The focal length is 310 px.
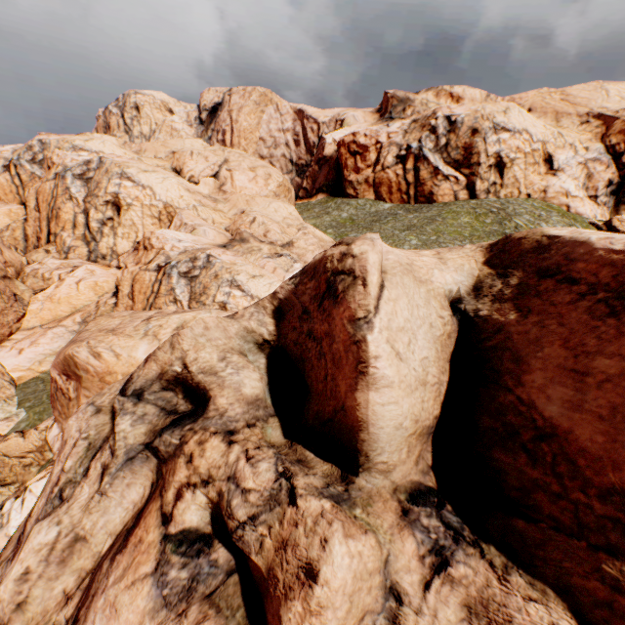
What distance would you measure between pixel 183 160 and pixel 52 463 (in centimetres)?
5763

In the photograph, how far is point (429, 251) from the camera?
204 inches

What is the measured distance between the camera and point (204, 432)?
12.7ft

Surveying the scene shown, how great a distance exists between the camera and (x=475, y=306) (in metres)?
4.17

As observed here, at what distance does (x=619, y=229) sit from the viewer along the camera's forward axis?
43.5 m

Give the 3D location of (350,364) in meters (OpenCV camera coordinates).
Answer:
(0.42, 0.58, 3.49)

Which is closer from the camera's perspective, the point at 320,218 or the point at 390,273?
the point at 390,273

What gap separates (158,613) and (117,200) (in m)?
44.6

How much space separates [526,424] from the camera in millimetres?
3104

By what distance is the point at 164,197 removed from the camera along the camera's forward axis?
39.2m

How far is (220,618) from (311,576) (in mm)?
1071

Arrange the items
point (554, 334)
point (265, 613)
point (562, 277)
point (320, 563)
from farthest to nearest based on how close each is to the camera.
point (562, 277) → point (554, 334) → point (265, 613) → point (320, 563)

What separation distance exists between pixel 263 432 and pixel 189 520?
1.34 m

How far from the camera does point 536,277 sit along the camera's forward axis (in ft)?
12.3

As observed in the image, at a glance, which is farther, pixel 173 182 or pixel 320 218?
pixel 320 218

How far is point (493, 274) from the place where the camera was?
425 centimetres

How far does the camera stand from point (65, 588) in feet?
11.7

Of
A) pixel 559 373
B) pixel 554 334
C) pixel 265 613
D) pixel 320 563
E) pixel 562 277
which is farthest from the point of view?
pixel 562 277

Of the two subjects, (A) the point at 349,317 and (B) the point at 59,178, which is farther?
(B) the point at 59,178

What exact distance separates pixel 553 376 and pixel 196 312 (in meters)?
7.33

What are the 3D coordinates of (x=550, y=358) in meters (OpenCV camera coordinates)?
(2.37, 0.46, 3.12)

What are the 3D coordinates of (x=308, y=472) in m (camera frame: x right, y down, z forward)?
(-0.05, 1.77, 3.46)

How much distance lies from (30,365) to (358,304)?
2913 cm
